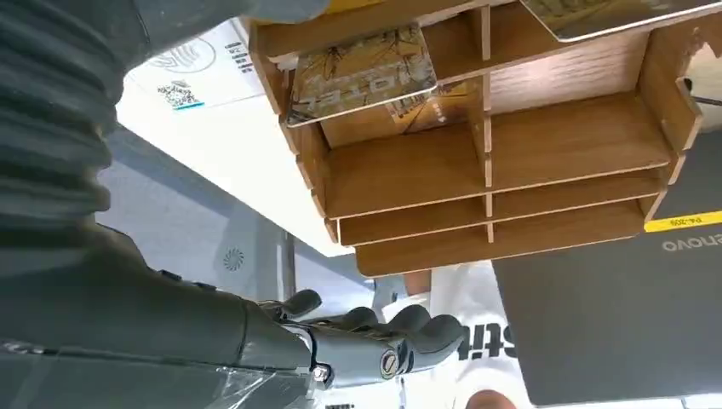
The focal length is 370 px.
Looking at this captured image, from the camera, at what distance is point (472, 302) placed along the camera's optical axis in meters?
0.848

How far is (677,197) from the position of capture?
34.7cm

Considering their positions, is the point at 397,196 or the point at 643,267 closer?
the point at 397,196

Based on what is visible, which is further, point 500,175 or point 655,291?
point 655,291

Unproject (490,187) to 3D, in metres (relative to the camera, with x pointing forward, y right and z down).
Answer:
(0.211, 0.074, -0.011)

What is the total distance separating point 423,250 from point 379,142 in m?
0.081

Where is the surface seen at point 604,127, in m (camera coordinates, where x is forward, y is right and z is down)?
(0.211, 0.141, -0.046)

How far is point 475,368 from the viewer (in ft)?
2.574

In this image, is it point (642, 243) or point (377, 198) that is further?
point (642, 243)

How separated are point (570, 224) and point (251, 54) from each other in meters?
0.216

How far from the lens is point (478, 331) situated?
32.15 inches

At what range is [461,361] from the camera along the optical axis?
2.640ft

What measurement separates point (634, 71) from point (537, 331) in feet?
0.674

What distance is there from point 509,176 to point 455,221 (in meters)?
0.043

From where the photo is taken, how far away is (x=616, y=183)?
218 mm

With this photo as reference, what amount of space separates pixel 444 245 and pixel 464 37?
136mm

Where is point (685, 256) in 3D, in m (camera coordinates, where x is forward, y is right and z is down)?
(0.314, 0.279, 0.043)

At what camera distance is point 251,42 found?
0.528ft

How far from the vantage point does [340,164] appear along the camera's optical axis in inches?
9.55

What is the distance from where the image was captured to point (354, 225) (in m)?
0.248

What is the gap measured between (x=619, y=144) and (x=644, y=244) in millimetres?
178
